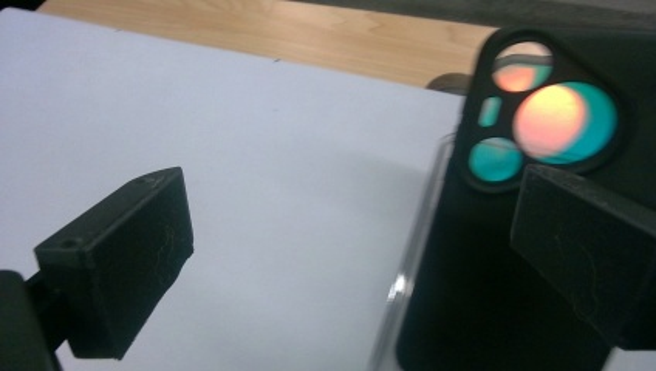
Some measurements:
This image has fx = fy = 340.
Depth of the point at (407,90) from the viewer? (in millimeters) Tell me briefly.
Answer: The depth is 259 millimetres.
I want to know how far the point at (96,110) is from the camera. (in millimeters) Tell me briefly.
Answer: Roughly 312 millimetres.
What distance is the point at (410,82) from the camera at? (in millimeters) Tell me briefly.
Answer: Depth: 290 millimetres.
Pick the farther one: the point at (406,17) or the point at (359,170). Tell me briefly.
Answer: The point at (406,17), by depth.
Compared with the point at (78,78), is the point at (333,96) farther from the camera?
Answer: no
